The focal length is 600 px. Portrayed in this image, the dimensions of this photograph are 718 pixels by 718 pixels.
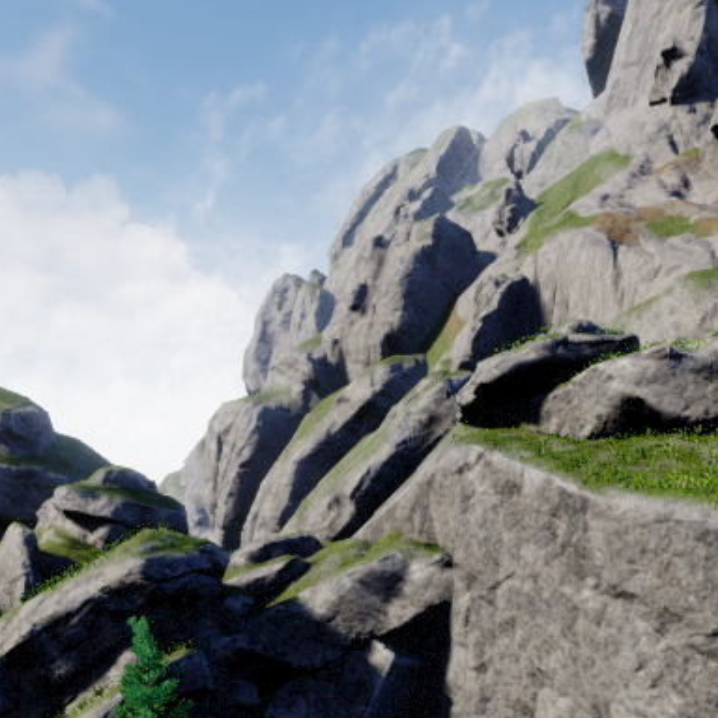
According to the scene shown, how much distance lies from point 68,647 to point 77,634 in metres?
0.97

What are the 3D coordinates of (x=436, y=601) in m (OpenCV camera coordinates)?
(4.17, 13.30, 31.28)

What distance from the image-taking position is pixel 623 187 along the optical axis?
69.3 meters

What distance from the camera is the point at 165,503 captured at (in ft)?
132

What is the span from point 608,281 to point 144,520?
42623 mm

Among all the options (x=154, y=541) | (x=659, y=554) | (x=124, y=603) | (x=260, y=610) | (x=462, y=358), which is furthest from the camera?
(x=462, y=358)

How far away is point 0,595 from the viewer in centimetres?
3085

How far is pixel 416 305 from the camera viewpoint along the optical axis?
75879 millimetres

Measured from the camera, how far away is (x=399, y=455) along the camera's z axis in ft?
149

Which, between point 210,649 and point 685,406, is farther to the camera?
point 685,406

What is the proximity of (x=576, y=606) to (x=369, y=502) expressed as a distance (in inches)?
864

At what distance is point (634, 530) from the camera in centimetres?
2223

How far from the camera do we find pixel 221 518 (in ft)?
223

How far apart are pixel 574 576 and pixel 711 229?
134 feet

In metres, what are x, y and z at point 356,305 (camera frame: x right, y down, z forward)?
(-0.65, -6.15, 78.52)

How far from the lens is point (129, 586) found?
87.2 ft

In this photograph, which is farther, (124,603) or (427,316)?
(427,316)

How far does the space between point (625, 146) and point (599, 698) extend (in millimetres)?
73566

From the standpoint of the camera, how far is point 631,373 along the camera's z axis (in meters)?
29.7

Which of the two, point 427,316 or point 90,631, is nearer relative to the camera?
point 90,631

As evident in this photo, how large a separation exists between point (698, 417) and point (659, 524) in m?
9.63

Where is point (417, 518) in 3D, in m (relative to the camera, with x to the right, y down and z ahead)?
(3.39, 9.61, 34.53)

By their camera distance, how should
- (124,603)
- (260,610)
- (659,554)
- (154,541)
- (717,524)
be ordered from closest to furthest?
1. (717,524)
2. (659,554)
3. (124,603)
4. (154,541)
5. (260,610)
